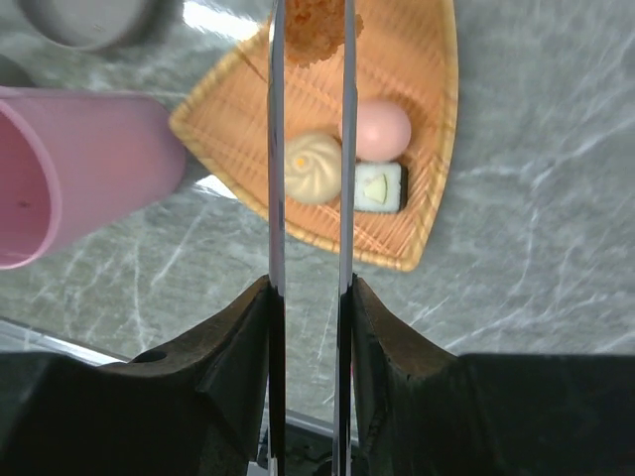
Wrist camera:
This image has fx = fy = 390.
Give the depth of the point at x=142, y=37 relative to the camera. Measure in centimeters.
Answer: Around 32.9 cm
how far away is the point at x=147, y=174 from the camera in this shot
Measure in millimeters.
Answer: Around 302 mm
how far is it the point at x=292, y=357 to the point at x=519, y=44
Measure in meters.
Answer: Around 0.357 m
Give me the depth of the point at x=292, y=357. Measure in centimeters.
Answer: Around 42.0 cm
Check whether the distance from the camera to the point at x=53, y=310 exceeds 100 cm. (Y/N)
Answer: N
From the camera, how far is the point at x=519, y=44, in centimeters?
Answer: Around 29.9 cm
